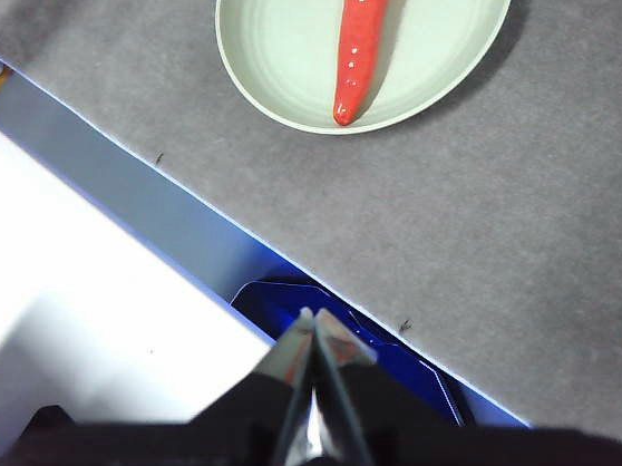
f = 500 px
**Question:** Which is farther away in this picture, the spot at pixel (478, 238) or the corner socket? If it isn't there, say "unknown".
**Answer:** unknown

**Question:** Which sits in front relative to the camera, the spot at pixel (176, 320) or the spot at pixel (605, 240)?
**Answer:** The spot at pixel (605, 240)

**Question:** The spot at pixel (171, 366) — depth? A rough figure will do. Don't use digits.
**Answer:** Fourteen inches

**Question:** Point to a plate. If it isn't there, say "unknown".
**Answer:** (274, 30)

